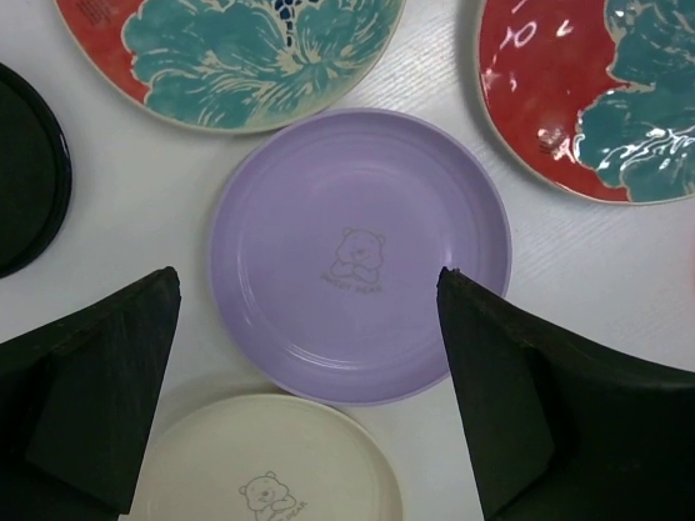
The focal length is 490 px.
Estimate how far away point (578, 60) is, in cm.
32.1
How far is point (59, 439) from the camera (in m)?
0.084
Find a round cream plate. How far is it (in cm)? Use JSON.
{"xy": [266, 457], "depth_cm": 36.1}
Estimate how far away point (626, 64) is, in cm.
32.4
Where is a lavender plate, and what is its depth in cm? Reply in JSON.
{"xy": [339, 224], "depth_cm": 33.7}
